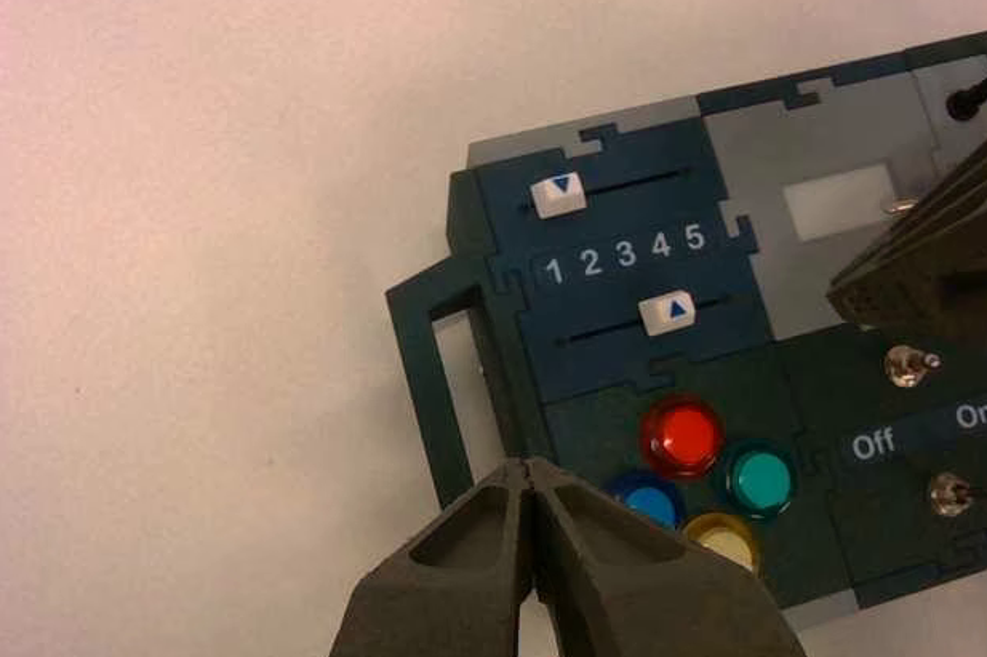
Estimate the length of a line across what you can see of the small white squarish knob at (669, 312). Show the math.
Actual size ≈ 2.0 cm
Opposite edges: (642, 320), (695, 305)
Size in the image = √((695 - 642)² + (320 - 305)²) = 55 px
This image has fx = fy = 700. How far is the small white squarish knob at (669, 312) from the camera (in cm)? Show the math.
Depth = focal length · actual size / size in the image = 700 · 2.0 / 55 = 25.5 cm
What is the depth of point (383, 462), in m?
0.344
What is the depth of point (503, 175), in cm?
28.0
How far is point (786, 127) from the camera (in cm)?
29.5
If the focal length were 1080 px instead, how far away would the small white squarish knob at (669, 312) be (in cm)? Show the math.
Depth = focal length · actual size / size in the image = 1080 · 2.0 / 55 = 39.3 cm
